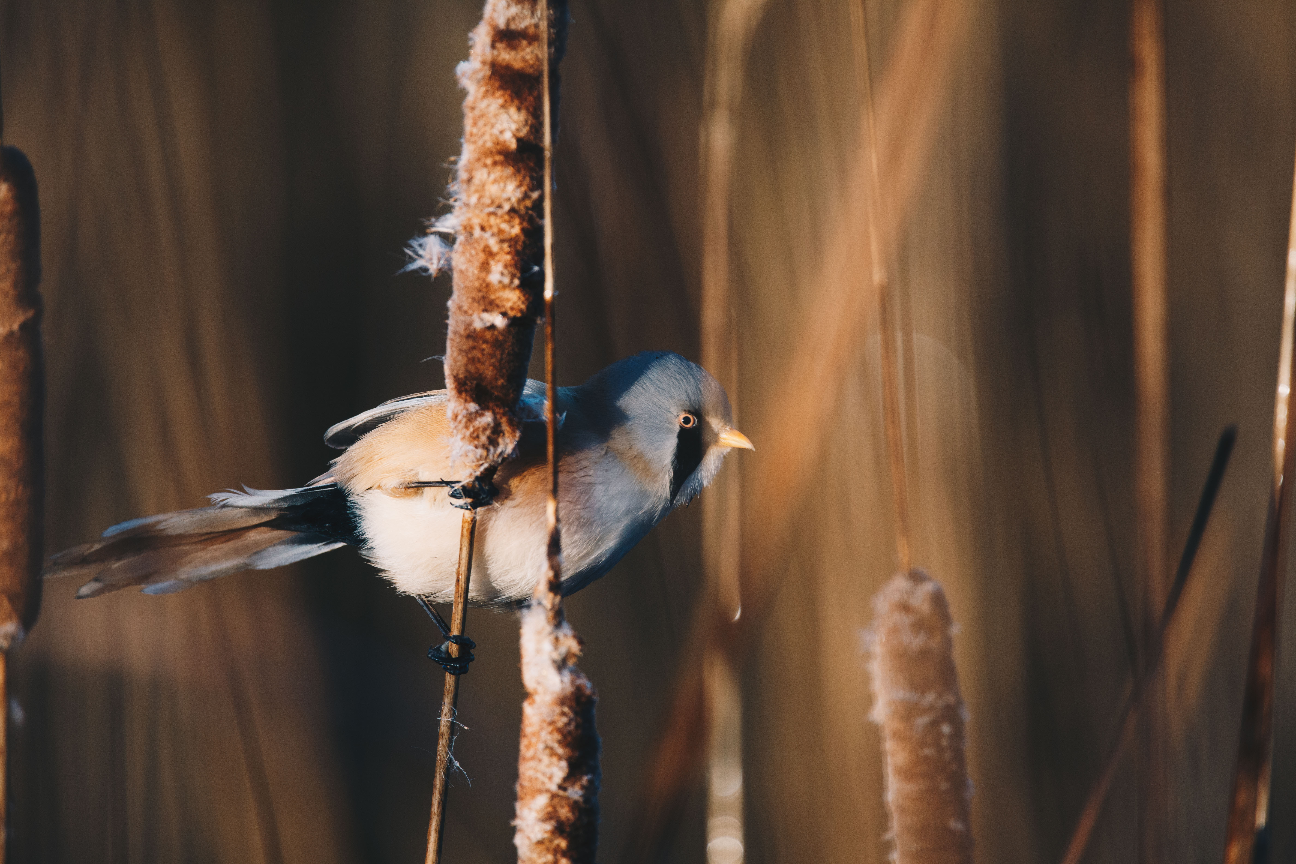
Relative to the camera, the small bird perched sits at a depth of 196 mm.
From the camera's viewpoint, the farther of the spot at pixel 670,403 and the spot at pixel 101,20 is the spot at pixel 101,20.
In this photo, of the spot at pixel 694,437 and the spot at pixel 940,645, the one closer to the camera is the spot at pixel 940,645.
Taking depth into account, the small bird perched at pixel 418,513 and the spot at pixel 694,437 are 63 mm apart.
